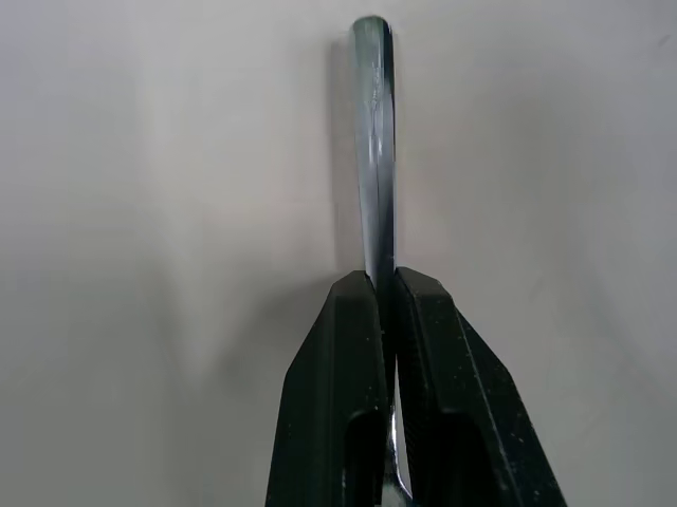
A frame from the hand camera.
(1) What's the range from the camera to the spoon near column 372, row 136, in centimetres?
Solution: 10.2 centimetres
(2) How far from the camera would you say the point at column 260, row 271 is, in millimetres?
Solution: 96 millimetres
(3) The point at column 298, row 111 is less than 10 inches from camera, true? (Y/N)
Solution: Y
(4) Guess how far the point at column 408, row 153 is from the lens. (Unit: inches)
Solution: 4.1 inches
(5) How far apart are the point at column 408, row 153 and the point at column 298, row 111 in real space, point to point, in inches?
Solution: 1.2 inches
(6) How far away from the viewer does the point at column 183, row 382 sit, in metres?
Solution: 0.089 metres
